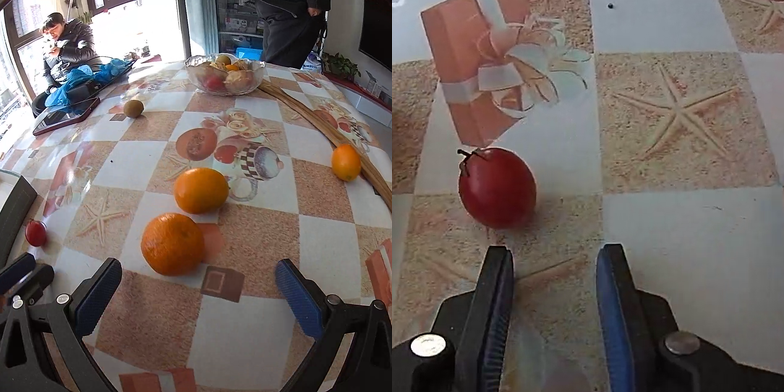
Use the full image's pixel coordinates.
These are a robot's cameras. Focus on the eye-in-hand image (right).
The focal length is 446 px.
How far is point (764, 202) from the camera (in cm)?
13.7
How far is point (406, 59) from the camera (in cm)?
18.8
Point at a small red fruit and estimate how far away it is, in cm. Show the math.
Position in the image: (498, 188)
Opposite edges: (497, 148), (497, 229)
Apparent size = 229 - 148 = 81 px
Actual size ≈ 2.4 cm
Depth = focal length · actual size / apparent size = 446 · 2.4 / 81 = 13.2 cm
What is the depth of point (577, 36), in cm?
18.8
